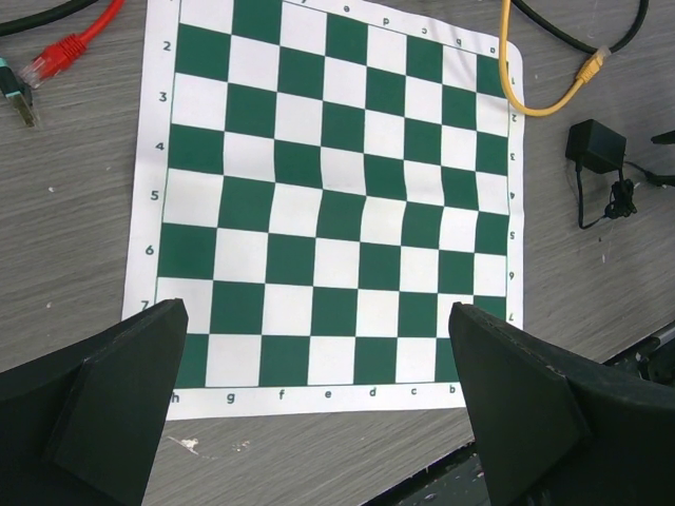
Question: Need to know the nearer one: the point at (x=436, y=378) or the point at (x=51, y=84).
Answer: The point at (x=51, y=84) is closer to the camera.

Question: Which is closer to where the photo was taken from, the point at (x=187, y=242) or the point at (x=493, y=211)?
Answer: The point at (x=187, y=242) is nearer the lens.

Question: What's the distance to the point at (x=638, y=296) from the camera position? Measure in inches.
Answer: The depth is 19.1 in.

